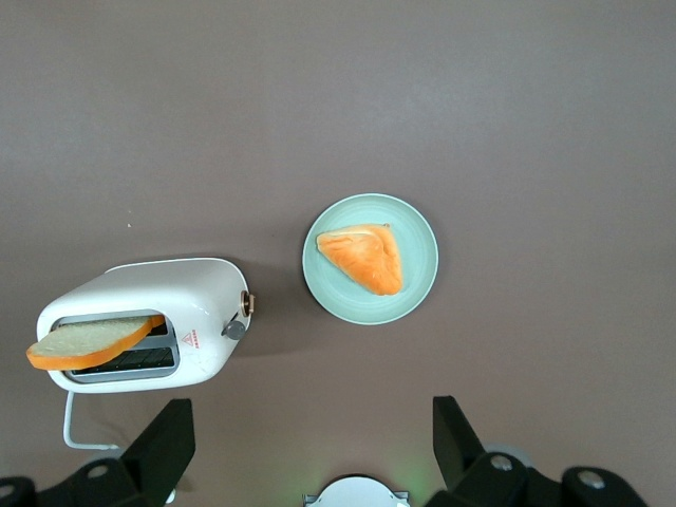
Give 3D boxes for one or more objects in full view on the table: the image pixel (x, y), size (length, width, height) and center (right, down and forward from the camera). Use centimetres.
1. light green plate: [342, 298]; [19.8, 19.5, 1.8]; [4.9, 1.0, 61.6] cm

